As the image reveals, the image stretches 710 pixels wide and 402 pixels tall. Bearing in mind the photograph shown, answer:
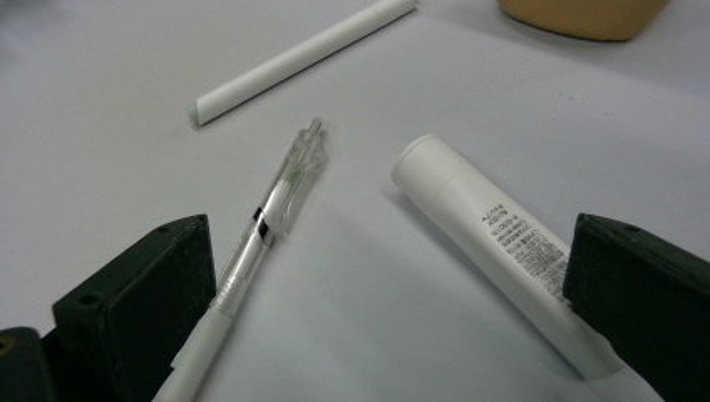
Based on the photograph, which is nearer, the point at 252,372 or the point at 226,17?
the point at 252,372

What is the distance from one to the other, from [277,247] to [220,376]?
0.050m

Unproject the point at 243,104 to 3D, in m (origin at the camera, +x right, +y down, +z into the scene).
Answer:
(-0.061, -0.053, 0.200)

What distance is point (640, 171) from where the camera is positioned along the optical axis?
13.5 centimetres

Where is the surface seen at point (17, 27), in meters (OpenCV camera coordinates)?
(-0.293, -0.150, 0.316)

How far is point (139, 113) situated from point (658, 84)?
26.5cm

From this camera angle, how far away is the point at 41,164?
8.11 inches

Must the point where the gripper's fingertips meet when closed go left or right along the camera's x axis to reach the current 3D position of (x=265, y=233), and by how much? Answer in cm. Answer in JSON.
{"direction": "left", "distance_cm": 4.6}

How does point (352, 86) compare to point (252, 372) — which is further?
point (352, 86)

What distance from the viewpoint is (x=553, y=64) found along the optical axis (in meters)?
0.173

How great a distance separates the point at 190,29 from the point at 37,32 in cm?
15.6

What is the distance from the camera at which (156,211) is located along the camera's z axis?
0.170 meters

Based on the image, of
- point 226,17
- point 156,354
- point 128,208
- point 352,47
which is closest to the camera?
point 156,354

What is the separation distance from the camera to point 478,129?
16.0cm

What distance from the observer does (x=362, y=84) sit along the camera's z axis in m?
0.191

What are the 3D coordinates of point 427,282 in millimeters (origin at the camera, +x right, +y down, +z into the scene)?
(26, 29, 128)

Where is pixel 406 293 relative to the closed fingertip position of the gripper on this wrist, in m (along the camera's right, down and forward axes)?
(0.009, 0.026, 0.015)

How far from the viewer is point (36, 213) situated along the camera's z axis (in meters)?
0.185

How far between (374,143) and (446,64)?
6.1cm

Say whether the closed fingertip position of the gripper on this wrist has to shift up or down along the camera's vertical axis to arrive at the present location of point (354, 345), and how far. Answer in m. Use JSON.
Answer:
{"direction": "down", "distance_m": 0.042}

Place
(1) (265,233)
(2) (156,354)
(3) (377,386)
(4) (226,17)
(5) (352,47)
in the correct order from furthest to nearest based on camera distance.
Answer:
(4) (226,17) → (5) (352,47) → (1) (265,233) → (3) (377,386) → (2) (156,354)

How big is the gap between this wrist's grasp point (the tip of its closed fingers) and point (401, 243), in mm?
29

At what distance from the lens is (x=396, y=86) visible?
0.607 feet

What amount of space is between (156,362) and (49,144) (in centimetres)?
21.6

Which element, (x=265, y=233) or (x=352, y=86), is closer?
(x=265, y=233)

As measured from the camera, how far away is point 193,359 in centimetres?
12.9

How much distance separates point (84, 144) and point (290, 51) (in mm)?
131
